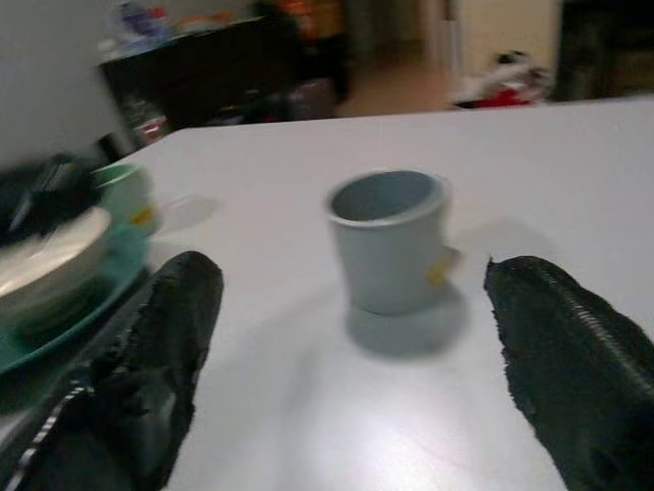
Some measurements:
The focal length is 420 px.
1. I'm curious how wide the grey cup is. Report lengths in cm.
7.5
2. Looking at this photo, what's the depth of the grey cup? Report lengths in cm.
25.3
